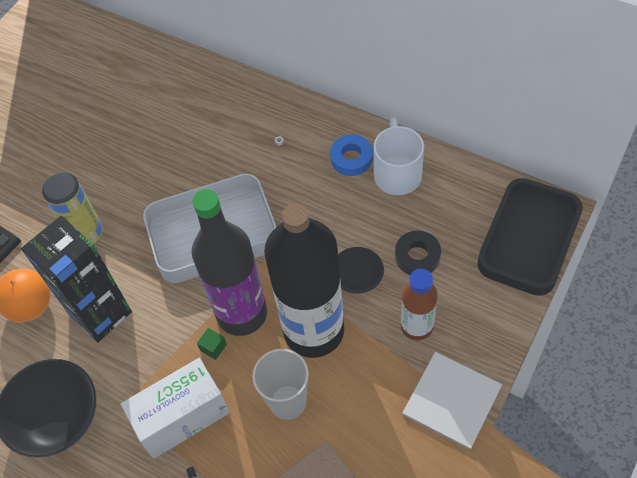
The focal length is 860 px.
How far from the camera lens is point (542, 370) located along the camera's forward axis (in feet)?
6.917

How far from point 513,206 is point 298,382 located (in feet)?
1.424

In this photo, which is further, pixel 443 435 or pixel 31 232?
pixel 31 232

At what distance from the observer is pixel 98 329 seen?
1.224 m

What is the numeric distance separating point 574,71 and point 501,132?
196 millimetres

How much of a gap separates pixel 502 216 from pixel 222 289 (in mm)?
461

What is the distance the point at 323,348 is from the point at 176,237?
12.00 inches

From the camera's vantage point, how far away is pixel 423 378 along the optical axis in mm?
1177

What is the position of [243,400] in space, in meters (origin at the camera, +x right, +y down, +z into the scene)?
(-0.104, 0.222, 1.185)

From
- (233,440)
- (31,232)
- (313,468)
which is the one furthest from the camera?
(31,232)

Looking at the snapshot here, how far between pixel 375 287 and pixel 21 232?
22.21 inches

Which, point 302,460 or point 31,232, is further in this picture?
point 31,232

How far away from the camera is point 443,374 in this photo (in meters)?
1.177

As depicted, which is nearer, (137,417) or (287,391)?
(137,417)

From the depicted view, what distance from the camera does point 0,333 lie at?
1.264 metres

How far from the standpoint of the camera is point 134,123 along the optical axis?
4.750 feet

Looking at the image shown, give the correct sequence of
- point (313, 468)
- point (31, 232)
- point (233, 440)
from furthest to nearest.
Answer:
1. point (31, 232)
2. point (233, 440)
3. point (313, 468)

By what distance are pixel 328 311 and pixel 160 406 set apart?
0.816 feet

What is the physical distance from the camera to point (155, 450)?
113.3 centimetres

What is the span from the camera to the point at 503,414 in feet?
6.755

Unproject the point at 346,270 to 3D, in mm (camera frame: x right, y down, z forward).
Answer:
(42, 47, 1276)

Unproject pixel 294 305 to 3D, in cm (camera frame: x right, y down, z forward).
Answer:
(-3.0, 8.3, 107.1)

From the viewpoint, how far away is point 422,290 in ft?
3.612
